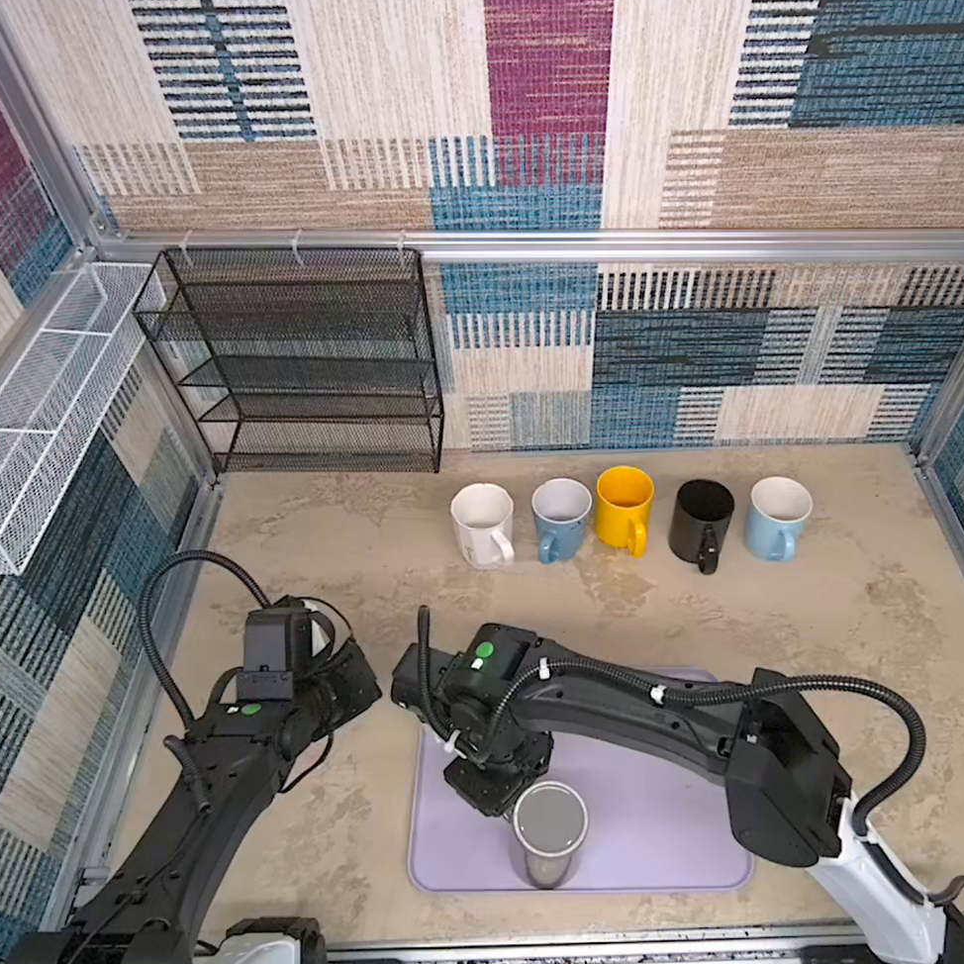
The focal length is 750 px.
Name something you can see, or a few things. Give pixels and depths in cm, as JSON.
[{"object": "yellow mug", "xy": [624, 497], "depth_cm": 104.7}, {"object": "black mug", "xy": [701, 515], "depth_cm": 102.4}, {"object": "teal dotted floral mug", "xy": [561, 505], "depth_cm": 107.0}]
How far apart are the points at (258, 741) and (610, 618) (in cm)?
55.3
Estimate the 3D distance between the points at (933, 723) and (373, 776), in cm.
69.3
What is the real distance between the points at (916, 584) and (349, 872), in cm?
84.0
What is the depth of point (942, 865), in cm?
83.4
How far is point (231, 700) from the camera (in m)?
0.667
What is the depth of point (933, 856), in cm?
83.7
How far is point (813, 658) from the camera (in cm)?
100.0
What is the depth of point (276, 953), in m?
0.620
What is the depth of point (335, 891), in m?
0.823
